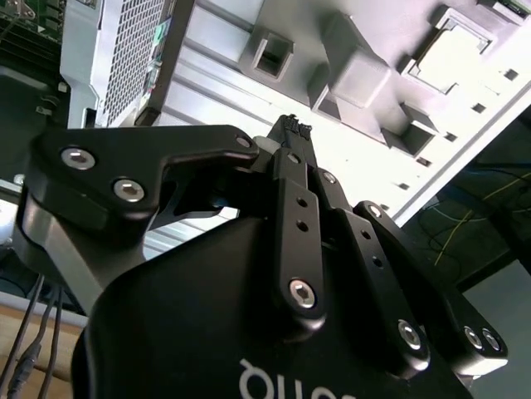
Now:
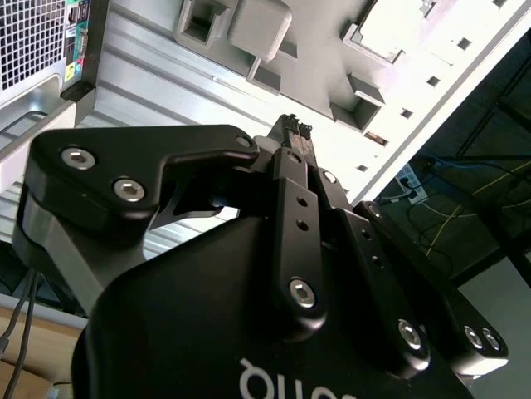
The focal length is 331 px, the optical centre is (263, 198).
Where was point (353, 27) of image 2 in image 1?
[412, 61]
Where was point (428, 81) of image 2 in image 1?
[473, 108]
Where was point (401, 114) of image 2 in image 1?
[446, 137]
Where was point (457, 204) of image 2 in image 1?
[468, 208]
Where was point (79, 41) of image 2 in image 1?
[153, 73]
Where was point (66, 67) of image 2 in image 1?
[142, 98]
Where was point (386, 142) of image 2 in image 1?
[429, 163]
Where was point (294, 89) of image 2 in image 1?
[350, 117]
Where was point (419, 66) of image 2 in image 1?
[468, 95]
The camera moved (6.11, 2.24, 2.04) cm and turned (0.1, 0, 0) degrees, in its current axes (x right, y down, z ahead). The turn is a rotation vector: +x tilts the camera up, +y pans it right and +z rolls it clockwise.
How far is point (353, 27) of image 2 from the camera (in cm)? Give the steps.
Match in image 1: (412, 61)
Lens distortion: small
With the camera's turn undone = (412, 61) rotated by (-0.1, 0, 0) degrees = (412, 62)
Parallax in x = 412 − 353 = 59 px
Pixels from centre = 412 − 263 = 149 px
Depth = (focal length × move right − pixels from centre × move ahead) / parallax = (331 × 6.11 − 149 × 2.04) / 59 = (2022.41 − 303.96) / 59 = 1718.45 / 59 = 29.1 cm
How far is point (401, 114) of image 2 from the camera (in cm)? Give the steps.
Match in image 1: (446, 137)
Lens distortion: small
With the camera's turn undone = (446, 137) rotated by (-0.1, 0, 0) degrees = (446, 138)
Parallax in x = 446 − 401 = 45 px
Pixels from centre = 446 − 263 = 183 px
Depth = (focal length × move right − pixels from centre × move ahead) / parallax = (331 × 6.11 − 183 × 2.04) / 45 = (2022.41 − 373.32) / 45 = 1649.09 / 45 = 36.6 cm
